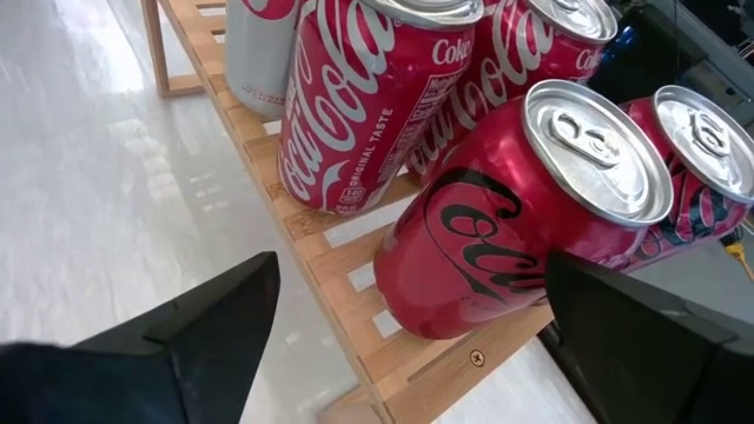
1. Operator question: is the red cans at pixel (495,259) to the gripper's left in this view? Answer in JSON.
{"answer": false}
